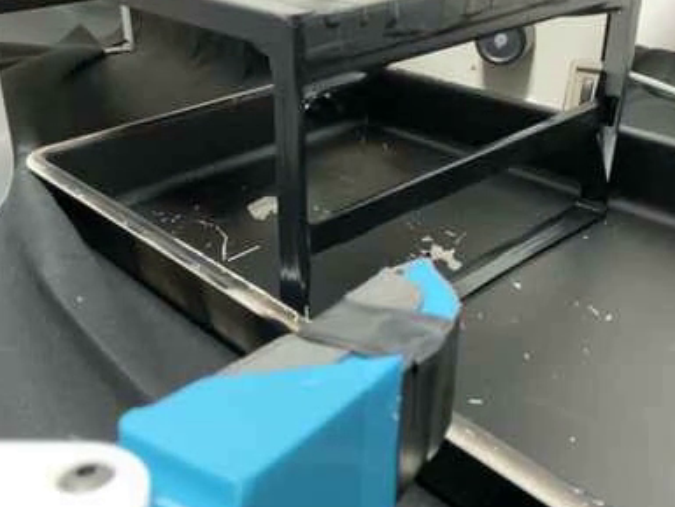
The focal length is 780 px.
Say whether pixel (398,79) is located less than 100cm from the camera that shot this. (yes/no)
Yes
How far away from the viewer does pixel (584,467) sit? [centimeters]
Seen from the camera, pixel (584,467) lies at a depth of 28.8cm.
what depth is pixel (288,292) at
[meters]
In this image, the depth of pixel (288,292) is roughly 0.309m.
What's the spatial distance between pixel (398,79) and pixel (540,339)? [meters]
Pixel (398,79) and pixel (540,339) sit about 0.267m from each other.
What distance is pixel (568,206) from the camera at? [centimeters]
Along the camera's viewing axis, pixel (568,206) is 46.3cm out.
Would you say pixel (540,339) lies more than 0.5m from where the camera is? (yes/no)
No
